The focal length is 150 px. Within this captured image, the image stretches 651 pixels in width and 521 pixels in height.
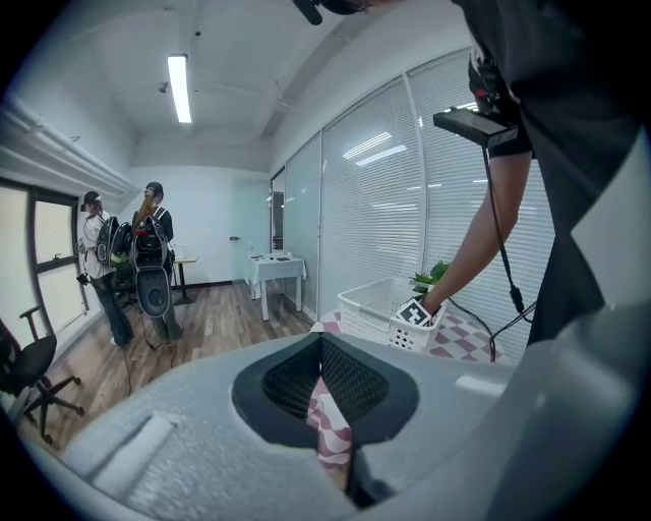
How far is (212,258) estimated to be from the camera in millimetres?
2766

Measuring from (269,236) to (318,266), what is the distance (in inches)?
82.96

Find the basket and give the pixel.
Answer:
(370, 303)

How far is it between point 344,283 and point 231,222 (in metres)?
2.737

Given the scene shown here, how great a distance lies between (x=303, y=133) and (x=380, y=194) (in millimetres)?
1711

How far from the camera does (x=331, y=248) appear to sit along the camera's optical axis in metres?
1.582

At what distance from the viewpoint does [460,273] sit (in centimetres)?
29.4

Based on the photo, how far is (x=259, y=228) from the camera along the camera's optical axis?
3258mm

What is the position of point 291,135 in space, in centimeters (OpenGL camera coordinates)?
(-53.8, 209.3, -218.4)

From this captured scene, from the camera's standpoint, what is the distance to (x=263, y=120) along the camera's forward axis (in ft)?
7.552

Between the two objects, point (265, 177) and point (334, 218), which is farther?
point (265, 177)

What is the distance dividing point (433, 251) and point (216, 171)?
377.2 centimetres

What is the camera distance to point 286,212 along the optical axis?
249.7cm

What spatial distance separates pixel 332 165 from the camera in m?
1.469

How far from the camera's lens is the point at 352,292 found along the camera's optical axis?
1.548 ft

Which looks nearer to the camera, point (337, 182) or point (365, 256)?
point (365, 256)

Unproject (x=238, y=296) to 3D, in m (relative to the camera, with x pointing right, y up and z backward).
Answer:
(-1.545, -0.697, -2.567)

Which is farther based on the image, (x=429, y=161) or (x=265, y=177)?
(x=265, y=177)
